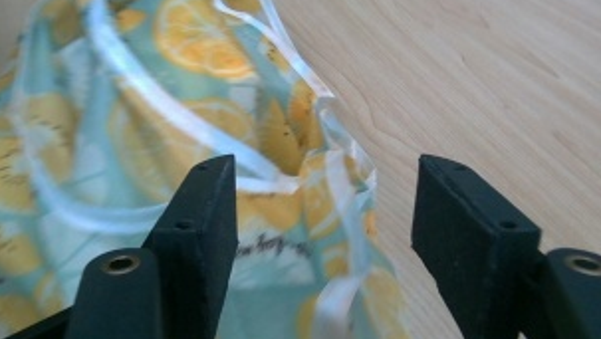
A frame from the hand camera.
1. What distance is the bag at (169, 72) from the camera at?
0.180 meters
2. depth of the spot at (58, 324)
0.064 meters
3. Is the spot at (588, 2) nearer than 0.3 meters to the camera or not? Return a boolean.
False
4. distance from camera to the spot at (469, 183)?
0.088 meters
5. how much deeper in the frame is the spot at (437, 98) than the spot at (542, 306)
0.249 meters
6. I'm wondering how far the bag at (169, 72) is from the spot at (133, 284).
0.135 meters
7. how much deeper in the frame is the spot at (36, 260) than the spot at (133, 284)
0.118 meters
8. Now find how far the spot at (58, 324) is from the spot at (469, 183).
0.078 meters
